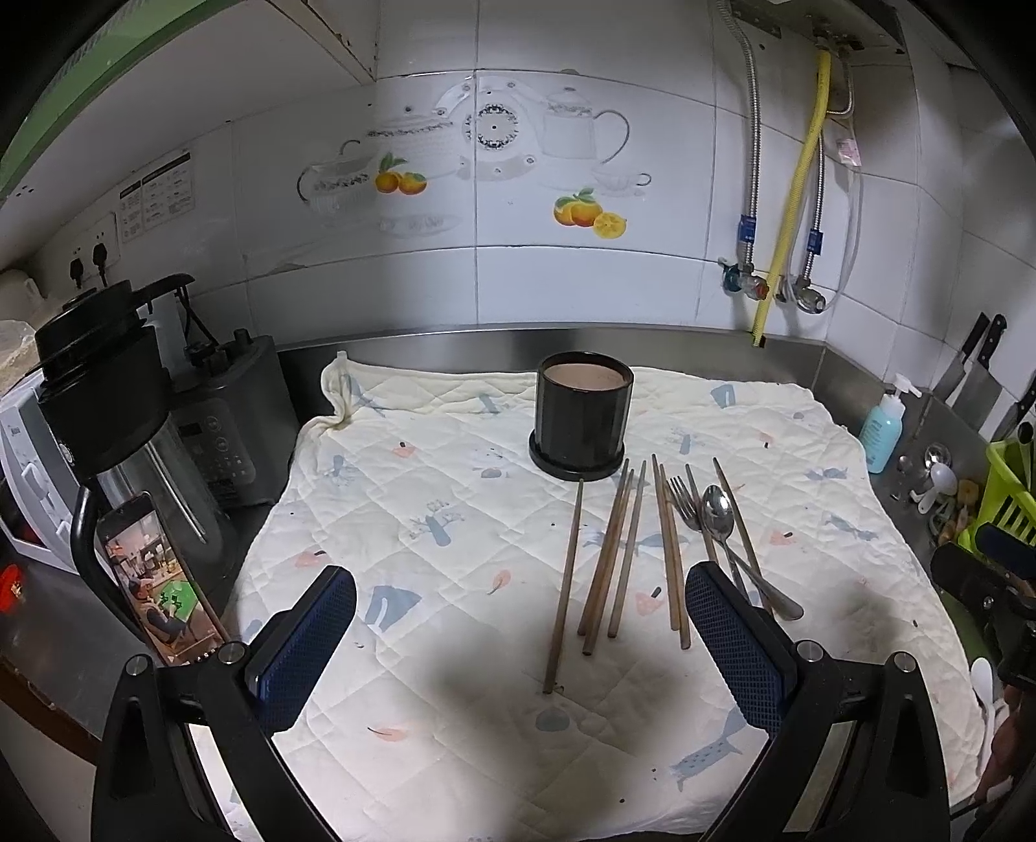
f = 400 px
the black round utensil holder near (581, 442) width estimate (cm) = 9.7
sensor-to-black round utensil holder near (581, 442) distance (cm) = 41.1
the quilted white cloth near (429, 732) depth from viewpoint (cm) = 21.8
